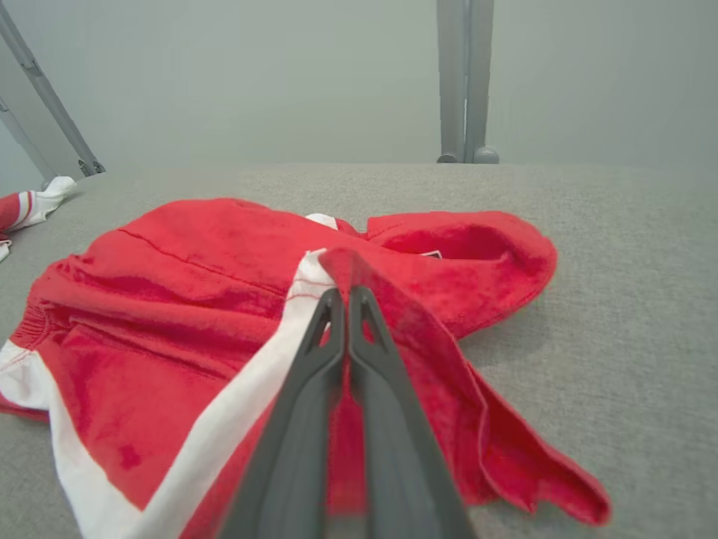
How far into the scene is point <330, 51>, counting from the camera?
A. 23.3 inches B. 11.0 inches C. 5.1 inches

A

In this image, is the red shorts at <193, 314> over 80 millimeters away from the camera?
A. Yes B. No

A

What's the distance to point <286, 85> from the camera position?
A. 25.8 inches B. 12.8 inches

A

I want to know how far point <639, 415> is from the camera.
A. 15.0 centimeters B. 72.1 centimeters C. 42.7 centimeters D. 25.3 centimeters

A

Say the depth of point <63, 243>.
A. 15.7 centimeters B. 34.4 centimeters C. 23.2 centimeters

B

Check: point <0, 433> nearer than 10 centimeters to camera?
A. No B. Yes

A

